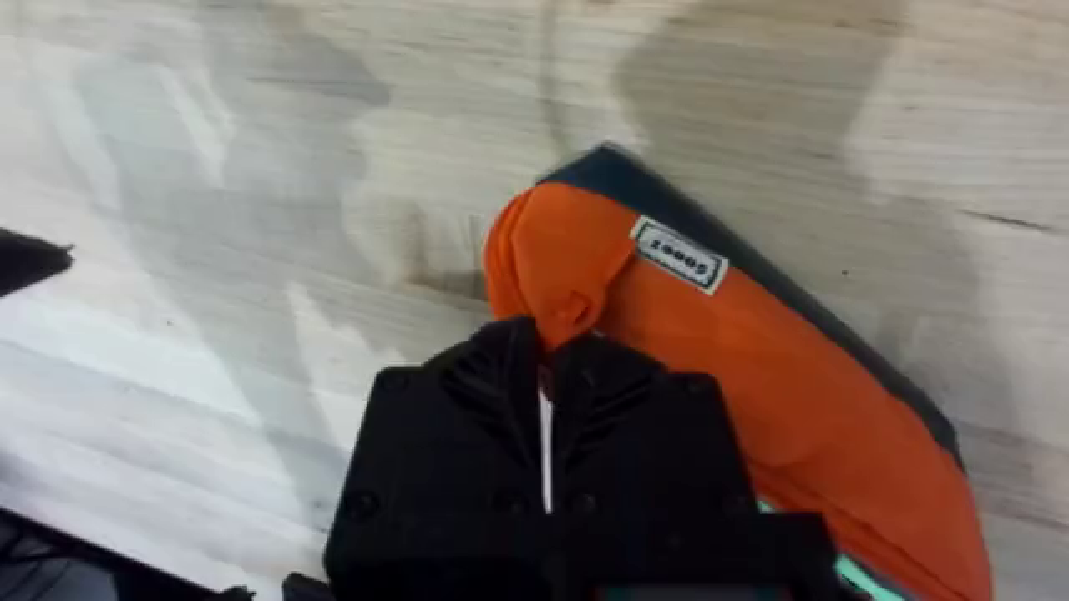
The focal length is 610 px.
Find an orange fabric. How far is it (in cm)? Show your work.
Position in the image: (847, 461)
Edge pixels: (502, 213), (980, 540)
Apparent size = sqrt((980 - 502)^2 + (540 - 213)^2) = 579 px
Real size ≈ 21.1 cm
Depth = focal length * real size / apparent size = 610 * 21.1 / 579 = 22.2 cm
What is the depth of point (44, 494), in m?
0.56
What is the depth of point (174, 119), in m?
0.33
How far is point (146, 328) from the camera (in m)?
0.41
